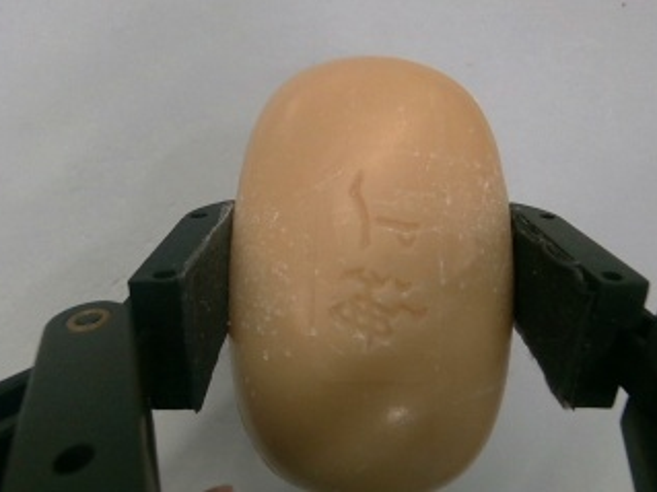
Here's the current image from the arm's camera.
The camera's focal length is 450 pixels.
<question>Tell me how far into the scene the surface at (303, 350) sits, measured from the camera. A rough figure will do.</question>
<answer>3in</answer>
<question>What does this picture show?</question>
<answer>A robot gripper's two dark jaws hold a peach-coloured bar of soap with engraved characters above a plain pale surface.</answer>
<question>The surface at (287, 124) vs the surface at (221, 141): is the first one nearer the camera? Yes or no?</question>
<answer>yes</answer>
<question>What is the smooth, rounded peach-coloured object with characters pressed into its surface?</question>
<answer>A bar of soap</answer>
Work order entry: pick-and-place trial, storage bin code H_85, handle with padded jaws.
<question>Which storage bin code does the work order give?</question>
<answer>H_85</answer>
<question>What is the true 3D distance from the surface at (221, 141) to the peach soap bar @ (371, 276)? A rough figure will do.</question>
<answer>3in</answer>
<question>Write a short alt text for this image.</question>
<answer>An orange-tan bar of soap held between two black gripper jaws.</answer>
<question>The peach soap bar @ (371, 276) or the surface at (44, 315): which one is nearer the camera?</question>
<answer>the peach soap bar @ (371, 276)</answer>
